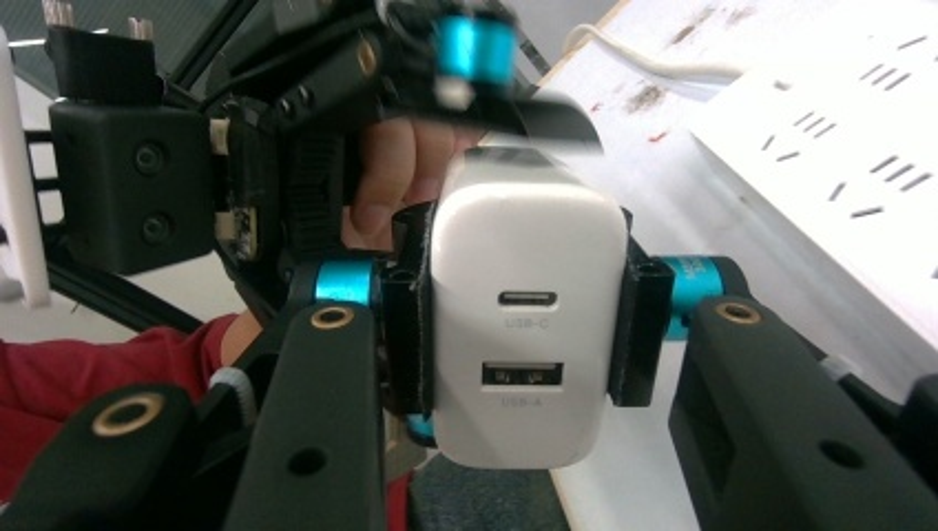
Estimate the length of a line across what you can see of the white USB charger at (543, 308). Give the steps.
Physical size ≈ 3.2 cm
Endpoints: (434, 308), (616, 308)
Size in the image = 616 - 434 = 182 px
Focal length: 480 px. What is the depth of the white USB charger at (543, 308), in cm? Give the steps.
Distance from the camera = focal length × physical size / size in the image = 480 × 3.2 / 182 = 8.4 cm
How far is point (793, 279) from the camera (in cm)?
18.2
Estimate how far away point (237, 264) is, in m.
0.151
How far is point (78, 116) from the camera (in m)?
0.121
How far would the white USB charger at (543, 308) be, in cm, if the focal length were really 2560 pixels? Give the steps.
Distance from the camera = focal length × physical size / size in the image = 2560 × 3.2 / 182 = 45.0 cm
